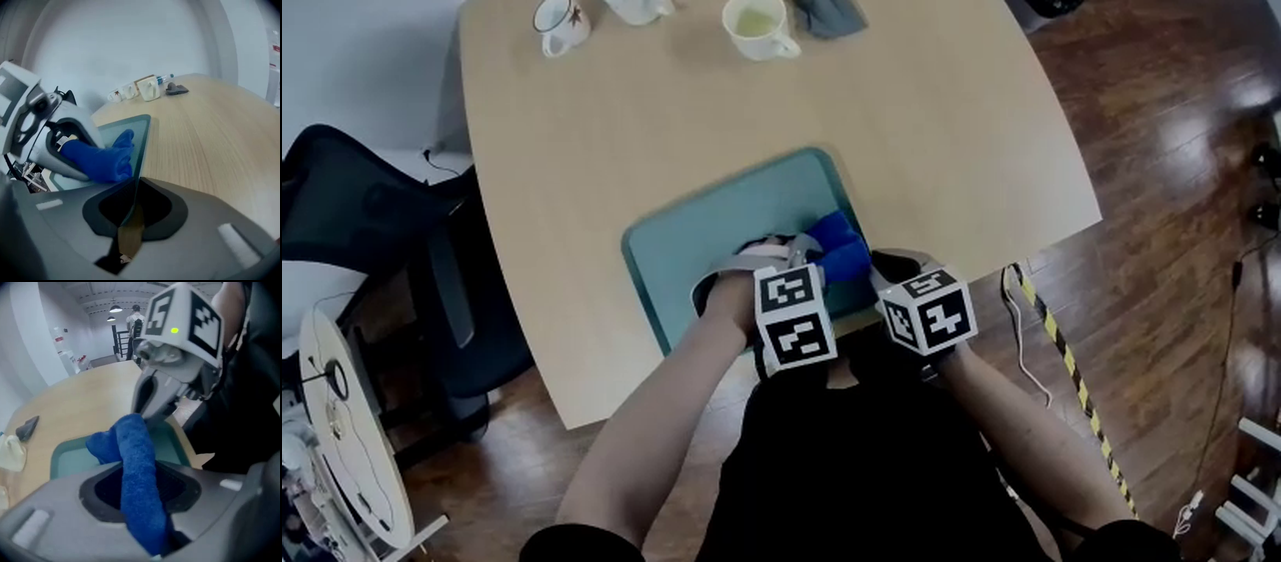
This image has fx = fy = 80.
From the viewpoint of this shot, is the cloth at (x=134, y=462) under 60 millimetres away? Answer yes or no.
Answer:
no
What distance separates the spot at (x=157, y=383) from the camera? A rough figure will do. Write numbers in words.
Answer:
ninety-seven millimetres
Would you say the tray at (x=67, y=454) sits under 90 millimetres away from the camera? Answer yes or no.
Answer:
no
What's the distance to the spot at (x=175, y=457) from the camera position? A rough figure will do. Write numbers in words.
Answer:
one hundred twenty-eight millimetres
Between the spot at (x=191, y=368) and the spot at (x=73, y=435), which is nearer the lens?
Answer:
the spot at (x=191, y=368)
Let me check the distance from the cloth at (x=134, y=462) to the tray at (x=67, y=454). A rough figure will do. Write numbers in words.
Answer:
one hundred forty-five millimetres
